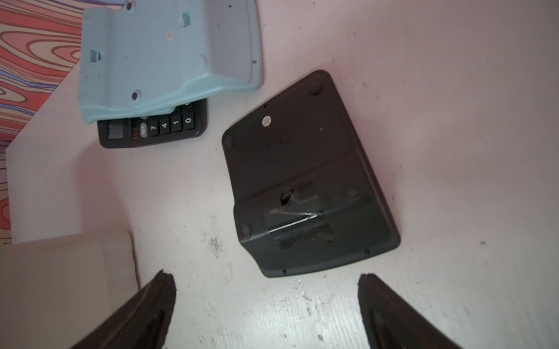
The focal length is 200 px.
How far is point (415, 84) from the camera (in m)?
0.143
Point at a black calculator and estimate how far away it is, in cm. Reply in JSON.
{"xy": [305, 181], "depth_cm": 14.7}
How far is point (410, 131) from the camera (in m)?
0.144
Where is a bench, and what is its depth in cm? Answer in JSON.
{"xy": [454, 120], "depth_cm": 13.3}
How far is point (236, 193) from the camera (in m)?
0.183
